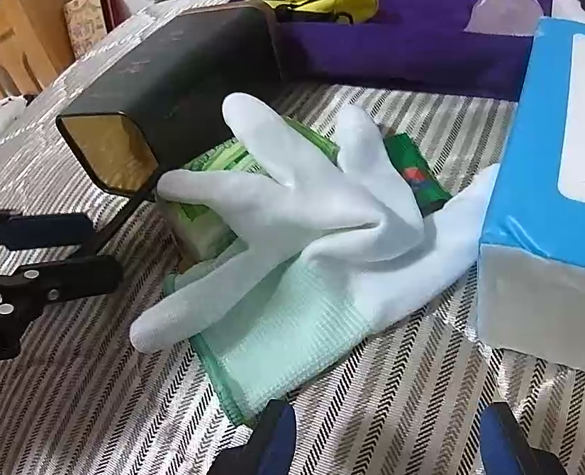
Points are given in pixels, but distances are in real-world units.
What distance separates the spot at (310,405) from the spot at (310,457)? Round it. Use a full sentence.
The distance from the spot at (310,405) to the spot at (310,457) is 2 centimetres.
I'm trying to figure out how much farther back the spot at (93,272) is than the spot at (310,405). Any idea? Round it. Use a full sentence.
The distance from the camera to the spot at (93,272) minus the distance to the spot at (310,405) comes out to 5 centimetres.
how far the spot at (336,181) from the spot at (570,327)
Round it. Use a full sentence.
A straight line from the spot at (336,181) to the spot at (570,327) would be 10 centimetres long.
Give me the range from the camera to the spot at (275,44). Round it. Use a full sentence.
The distance from the camera to the spot at (275,44) is 25 centimetres.
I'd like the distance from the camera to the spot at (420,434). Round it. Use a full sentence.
The spot at (420,434) lies at roughly 13 centimetres from the camera.
